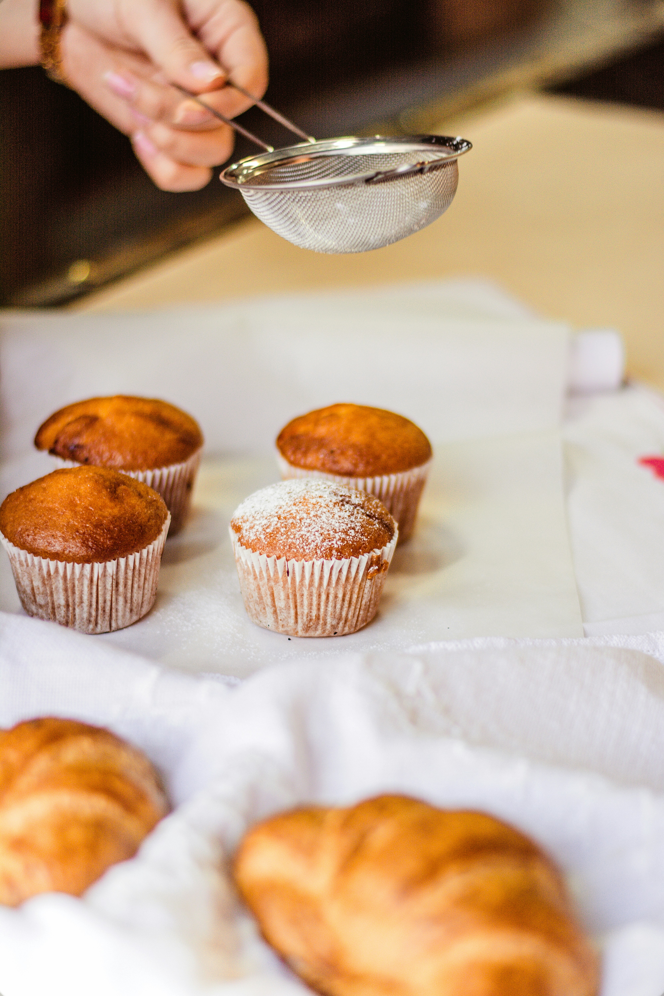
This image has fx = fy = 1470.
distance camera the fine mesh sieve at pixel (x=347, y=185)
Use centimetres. 54.9cm
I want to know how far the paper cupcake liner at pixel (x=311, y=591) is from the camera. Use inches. 21.5in
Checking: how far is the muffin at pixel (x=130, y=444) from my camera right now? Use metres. 0.601m
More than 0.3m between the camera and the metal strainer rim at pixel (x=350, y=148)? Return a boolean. true
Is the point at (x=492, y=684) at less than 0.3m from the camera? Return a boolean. false
